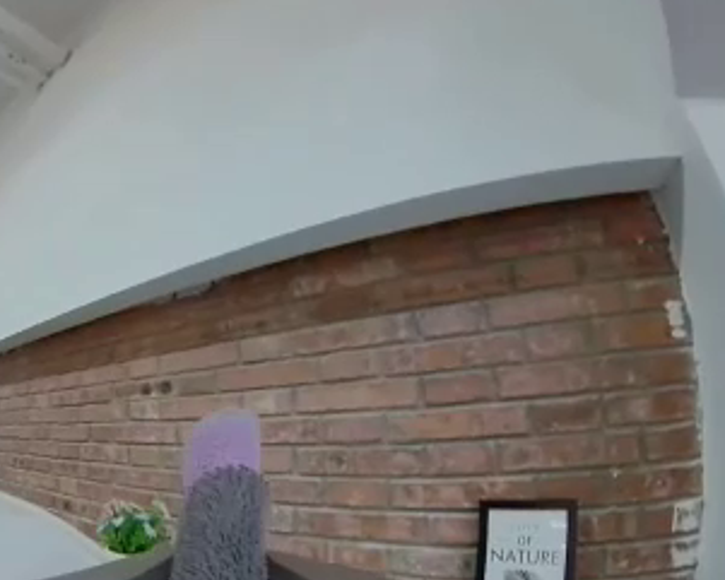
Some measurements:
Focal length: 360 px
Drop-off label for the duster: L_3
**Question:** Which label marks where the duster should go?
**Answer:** L_3

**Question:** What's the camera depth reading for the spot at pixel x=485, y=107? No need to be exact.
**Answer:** 634 millimeters

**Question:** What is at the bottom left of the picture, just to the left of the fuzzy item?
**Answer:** A green plant with pale flowers

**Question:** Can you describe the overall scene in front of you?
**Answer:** You are looking at a red brick wall beneath a large white painted section. Along the bottom are a leafy plant, a fuzzy grey and purple item, and a dark-framed print with words on it.

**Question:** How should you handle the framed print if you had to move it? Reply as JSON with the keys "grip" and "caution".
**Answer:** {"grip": "hold it gently by the edges of the dark frame", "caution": "keep it upright and avoid pressing on the front"}

